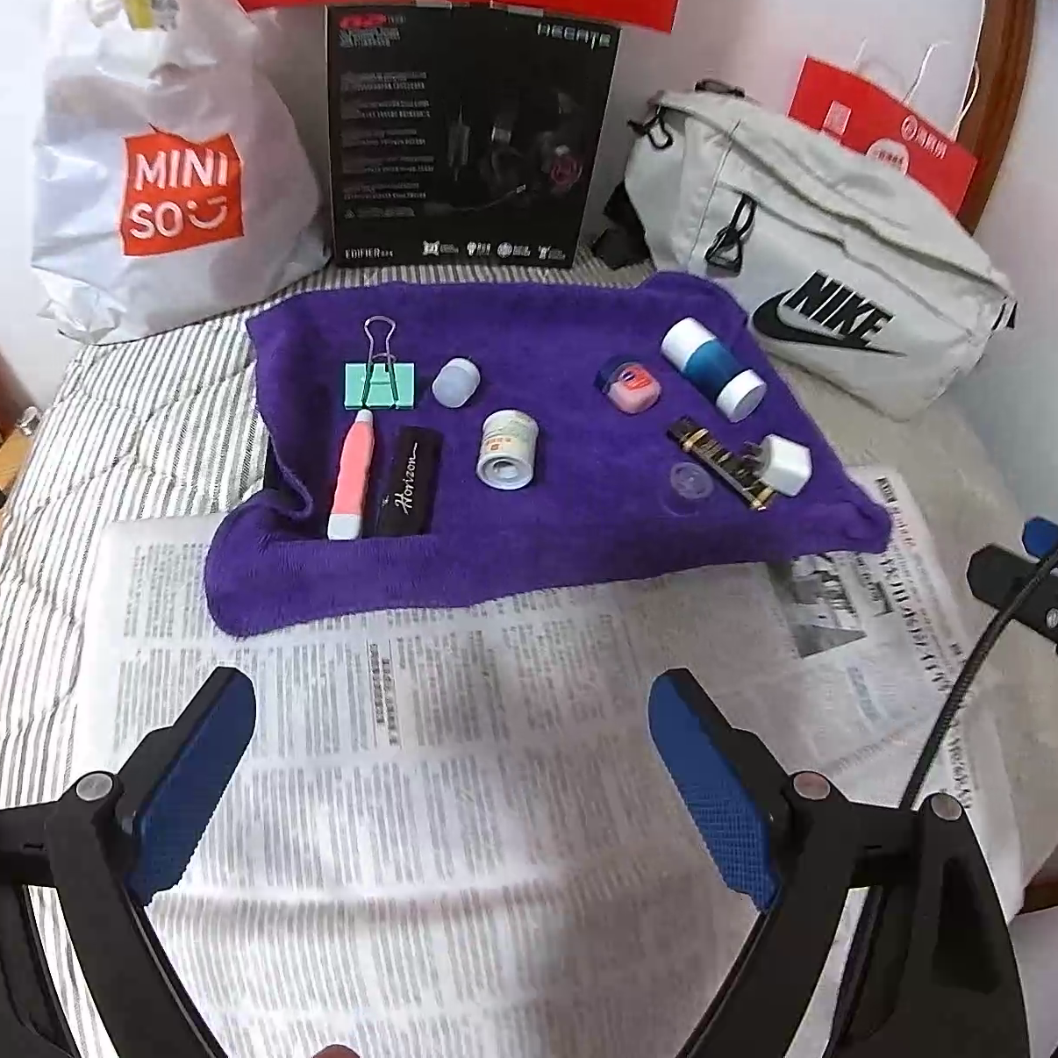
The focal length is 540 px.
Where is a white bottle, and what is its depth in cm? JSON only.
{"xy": [508, 448], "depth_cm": 26.7}
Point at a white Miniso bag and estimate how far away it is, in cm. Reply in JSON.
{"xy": [170, 189], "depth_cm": 25.7}
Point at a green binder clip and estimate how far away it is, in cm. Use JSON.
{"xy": [379, 382], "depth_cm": 30.9}
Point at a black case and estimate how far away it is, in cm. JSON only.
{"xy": [411, 482], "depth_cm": 27.2}
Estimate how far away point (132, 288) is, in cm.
31.1
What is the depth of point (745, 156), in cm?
29.3
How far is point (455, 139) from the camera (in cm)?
32.8
